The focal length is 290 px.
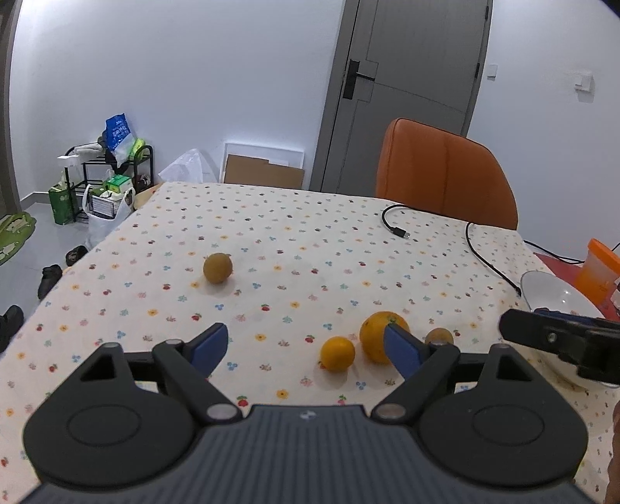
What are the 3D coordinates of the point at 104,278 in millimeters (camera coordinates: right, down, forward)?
(-188, 18, 219)

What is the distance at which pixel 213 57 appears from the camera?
1.249 meters

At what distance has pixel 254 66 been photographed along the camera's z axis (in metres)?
1.299

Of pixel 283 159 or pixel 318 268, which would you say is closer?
pixel 318 268

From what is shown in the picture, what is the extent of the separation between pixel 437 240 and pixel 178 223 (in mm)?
358

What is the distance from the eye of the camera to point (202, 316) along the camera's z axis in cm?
21.2

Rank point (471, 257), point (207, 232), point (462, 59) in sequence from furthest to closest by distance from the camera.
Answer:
1. point (462, 59)
2. point (471, 257)
3. point (207, 232)

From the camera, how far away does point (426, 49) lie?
120.9 cm

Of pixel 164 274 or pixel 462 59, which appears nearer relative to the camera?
pixel 164 274

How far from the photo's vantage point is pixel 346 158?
158.7 centimetres

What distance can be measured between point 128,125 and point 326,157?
1.269 metres

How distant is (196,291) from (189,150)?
56.12 inches

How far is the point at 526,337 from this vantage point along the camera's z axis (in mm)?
127

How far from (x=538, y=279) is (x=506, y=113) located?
4.375ft

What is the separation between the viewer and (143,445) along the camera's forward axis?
4.2cm

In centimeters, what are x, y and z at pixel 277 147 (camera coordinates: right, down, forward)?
(-16.9, -63.6, 155.3)

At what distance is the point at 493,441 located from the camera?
42 mm
